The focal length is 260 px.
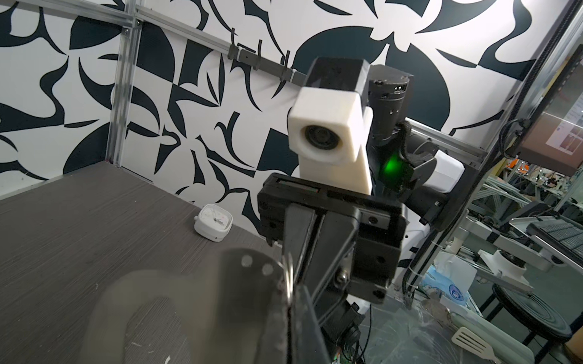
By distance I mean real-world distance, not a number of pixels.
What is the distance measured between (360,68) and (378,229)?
99mm

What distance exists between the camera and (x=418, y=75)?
0.633 meters

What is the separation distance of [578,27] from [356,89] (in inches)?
29.89

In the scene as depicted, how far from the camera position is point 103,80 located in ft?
2.343

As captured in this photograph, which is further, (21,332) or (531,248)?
(531,248)

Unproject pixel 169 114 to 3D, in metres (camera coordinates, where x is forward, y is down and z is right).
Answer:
(0.786, -0.201, -0.386)

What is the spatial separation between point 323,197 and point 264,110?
1.967 feet

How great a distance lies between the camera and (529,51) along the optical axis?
578mm

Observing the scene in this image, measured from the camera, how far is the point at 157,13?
2.209ft

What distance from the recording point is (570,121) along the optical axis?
1.753 feet

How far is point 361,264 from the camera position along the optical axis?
0.601ft

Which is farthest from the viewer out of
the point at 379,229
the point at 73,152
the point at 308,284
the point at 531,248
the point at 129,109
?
the point at 129,109

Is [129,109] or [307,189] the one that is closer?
[307,189]

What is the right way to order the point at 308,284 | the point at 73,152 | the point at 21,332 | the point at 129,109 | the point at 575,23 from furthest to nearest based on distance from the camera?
the point at 129,109
the point at 73,152
the point at 575,23
the point at 21,332
the point at 308,284

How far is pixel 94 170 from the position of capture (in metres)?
0.754

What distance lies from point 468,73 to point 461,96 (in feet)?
0.173

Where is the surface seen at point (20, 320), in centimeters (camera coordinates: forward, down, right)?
(40.7, 19.7, -41.7)

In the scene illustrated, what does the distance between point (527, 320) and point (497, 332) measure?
0.935 metres

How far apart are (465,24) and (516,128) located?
26.6 centimetres

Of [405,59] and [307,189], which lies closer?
[307,189]

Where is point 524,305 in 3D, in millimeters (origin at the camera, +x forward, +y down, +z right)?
(1351, 569, 1161)

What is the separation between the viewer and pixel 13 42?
1.589ft

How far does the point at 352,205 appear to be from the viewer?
0.174 m
